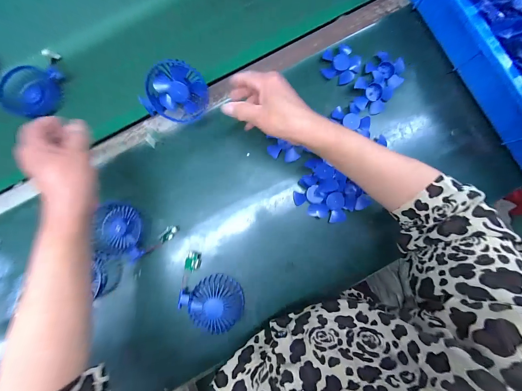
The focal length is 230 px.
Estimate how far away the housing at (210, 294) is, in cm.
38.0
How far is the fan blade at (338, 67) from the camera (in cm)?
41.6
